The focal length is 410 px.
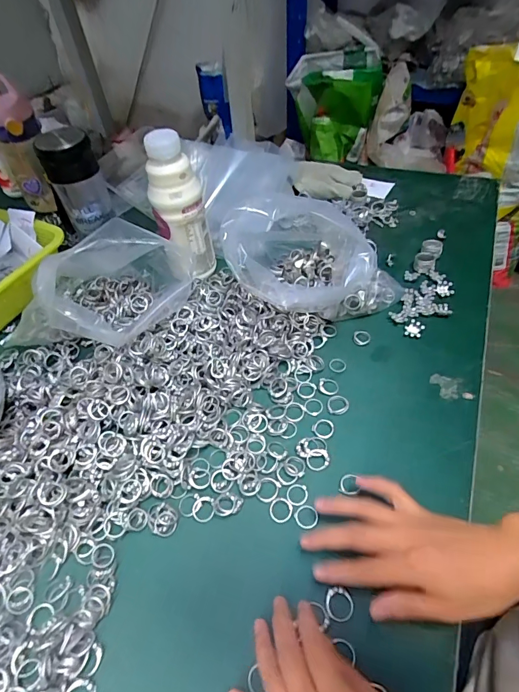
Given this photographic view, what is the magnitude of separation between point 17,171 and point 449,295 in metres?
0.704

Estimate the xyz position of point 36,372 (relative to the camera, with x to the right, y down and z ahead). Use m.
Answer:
(-0.262, 0.031, 0.478)

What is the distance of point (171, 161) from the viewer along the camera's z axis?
47.0cm

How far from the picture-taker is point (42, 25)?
174.8 centimetres

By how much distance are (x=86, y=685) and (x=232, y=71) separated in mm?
779

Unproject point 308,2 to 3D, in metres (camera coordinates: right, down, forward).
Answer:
(0.184, -1.275, 1.506)

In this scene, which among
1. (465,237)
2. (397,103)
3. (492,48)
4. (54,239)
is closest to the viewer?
(54,239)

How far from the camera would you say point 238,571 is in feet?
1.136

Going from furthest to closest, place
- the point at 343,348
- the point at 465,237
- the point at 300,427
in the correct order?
the point at 465,237
the point at 343,348
the point at 300,427

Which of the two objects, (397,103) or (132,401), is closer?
(132,401)

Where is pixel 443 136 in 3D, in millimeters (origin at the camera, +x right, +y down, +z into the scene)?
(729, -831, 1605)

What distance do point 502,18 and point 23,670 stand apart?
1.861 meters

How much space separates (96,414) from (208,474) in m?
0.135

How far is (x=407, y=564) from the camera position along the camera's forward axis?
293 millimetres

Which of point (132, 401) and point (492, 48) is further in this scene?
point (492, 48)

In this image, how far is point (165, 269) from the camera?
555 mm

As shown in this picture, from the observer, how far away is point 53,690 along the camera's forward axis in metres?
0.295

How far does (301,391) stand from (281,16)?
5.467 ft

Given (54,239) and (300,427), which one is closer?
(300,427)

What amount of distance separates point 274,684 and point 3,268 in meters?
0.576

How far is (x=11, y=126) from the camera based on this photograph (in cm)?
61.0

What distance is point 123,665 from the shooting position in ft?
1.012

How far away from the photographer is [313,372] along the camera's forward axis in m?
0.466
